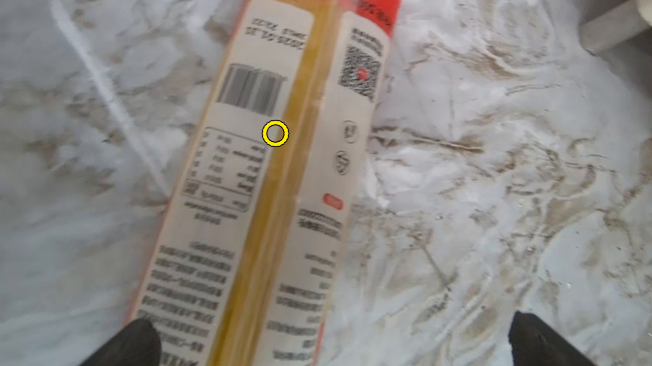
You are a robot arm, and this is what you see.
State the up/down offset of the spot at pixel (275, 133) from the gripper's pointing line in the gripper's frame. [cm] up 1.6 cm
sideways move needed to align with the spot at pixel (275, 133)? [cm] left 2.6 cm
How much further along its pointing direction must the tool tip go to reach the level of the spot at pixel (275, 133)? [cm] 8.5 cm
